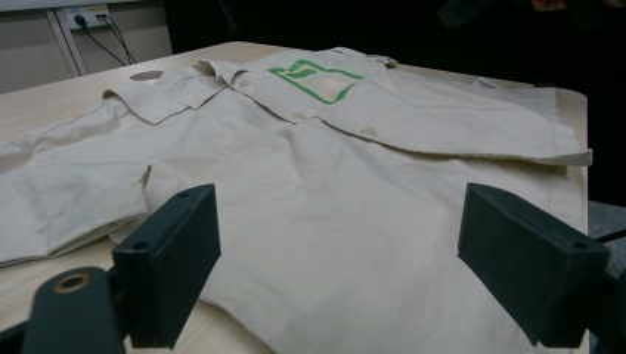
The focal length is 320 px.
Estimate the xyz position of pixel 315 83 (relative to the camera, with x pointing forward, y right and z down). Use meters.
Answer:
(0.417, 0.003, -0.122)

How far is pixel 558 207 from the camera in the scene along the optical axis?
0.670ft

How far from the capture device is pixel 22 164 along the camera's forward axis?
0.841 feet

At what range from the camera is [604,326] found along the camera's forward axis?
0.061 metres

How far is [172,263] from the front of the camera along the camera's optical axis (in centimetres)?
6.9

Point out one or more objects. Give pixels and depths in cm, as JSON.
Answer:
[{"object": "cloth", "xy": [310, 192], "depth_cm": 22.0}]

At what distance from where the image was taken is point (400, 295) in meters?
0.152

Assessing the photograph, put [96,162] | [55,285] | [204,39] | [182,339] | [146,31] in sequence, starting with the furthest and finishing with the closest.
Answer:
[146,31]
[204,39]
[96,162]
[182,339]
[55,285]

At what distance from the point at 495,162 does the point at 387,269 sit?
0.147 metres

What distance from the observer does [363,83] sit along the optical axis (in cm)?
41.2

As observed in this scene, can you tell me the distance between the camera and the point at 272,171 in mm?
242

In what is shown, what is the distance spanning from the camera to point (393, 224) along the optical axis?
0.192 meters

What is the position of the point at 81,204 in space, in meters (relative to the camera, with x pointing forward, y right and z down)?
(0.211, -0.153, 0.018)

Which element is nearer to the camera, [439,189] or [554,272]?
[554,272]

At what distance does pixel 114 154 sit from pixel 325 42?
104.9 centimetres

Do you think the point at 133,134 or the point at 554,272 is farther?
the point at 133,134

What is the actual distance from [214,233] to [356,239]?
0.105 m
